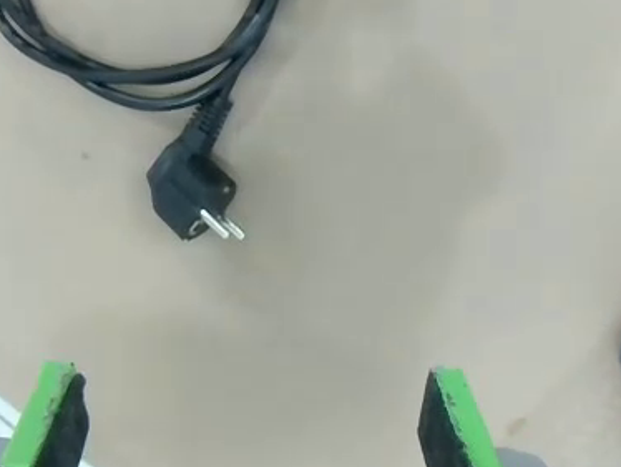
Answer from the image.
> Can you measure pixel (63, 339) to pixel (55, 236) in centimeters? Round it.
6 centimeters or so.
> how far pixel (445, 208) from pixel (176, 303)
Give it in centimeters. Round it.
It's about 15 centimeters.
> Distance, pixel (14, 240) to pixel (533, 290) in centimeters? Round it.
The distance is about 29 centimeters.
